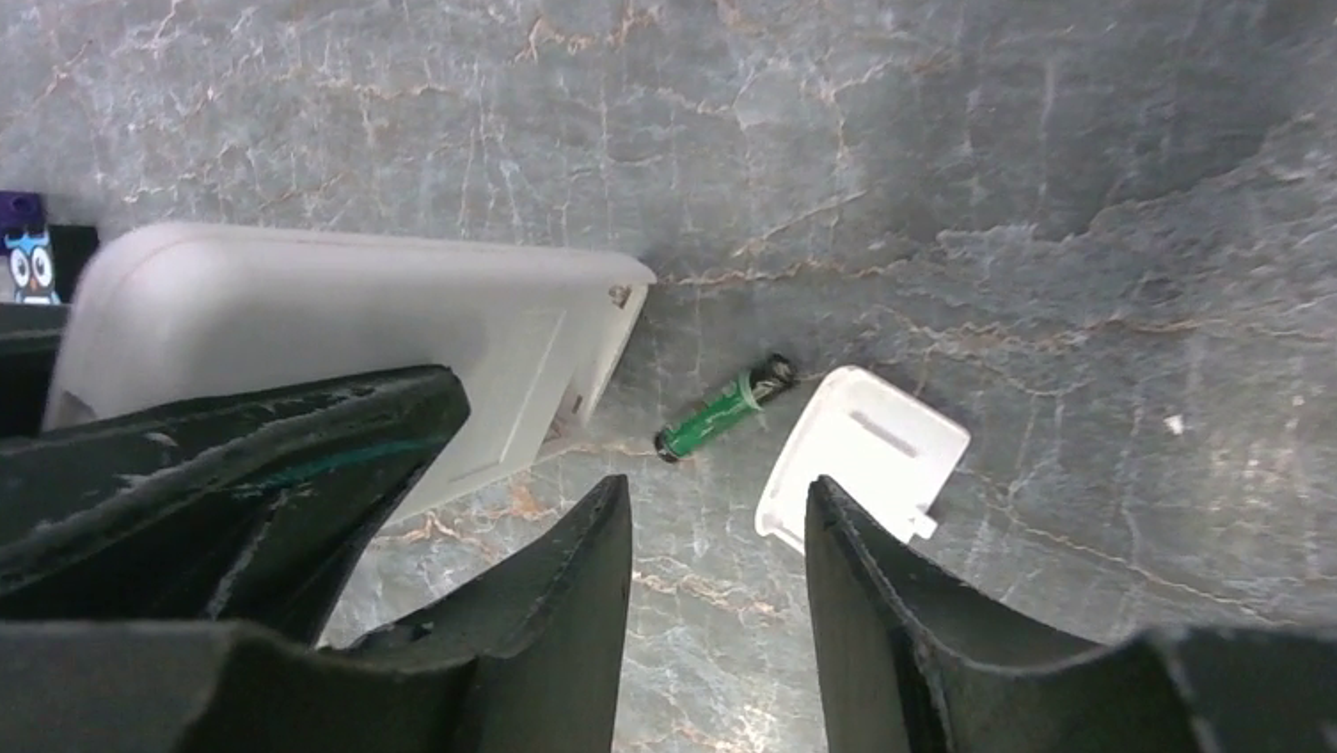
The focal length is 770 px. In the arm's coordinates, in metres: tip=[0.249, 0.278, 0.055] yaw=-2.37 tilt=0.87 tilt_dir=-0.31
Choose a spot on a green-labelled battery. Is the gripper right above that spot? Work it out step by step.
Green-labelled battery: at (769, 379)
Spot straight below the gripper: (806, 449)
Gap right in the image ≈ -0.012 m
Gap up in the image ≈ 0.016 m
Image right, in the arm's axes = (cos(yaw), sin(yaw)) = (cos(-2.37), sin(-2.37)) = (-0.717, -0.697)
Image up, in the arm's axes = (-sin(yaw), cos(yaw)) = (0.697, -0.717)
Move = gap right × image right + gap up × image up = -0.012 × (-0.717, -0.697) + 0.016 × (0.697, -0.717) = (0.020, -0.003) m
Target = tip + move = (0.249, 0.278) + (0.020, -0.003) = (0.269, 0.275) m
Distance to move = √(0.020² + (-0.003)²) = 0.02022 m
Lined up (within 0.02 m)? 0.02022 ≥ 0.02, so no
